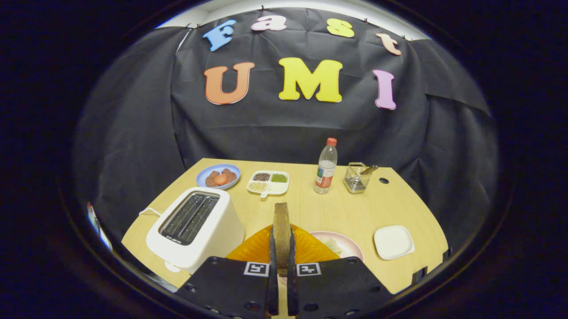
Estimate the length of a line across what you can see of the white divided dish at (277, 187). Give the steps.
Real size ≈ 16.3 cm
Edges: (247, 183), (288, 185)
Size in the image = √((288 − 247)² + (185 − 183)²) = 41 px
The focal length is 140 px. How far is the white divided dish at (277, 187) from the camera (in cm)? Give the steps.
Depth = focal length × real size / size in the image = 140 × 16.3 / 41 = 55.7 cm
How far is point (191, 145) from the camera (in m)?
0.800
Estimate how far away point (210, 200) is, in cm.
25.0
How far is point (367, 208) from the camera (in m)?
0.450
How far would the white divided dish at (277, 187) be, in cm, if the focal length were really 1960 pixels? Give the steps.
Depth = focal length × real size / size in the image = 1960 × 16.3 / 41 = 779.2 cm
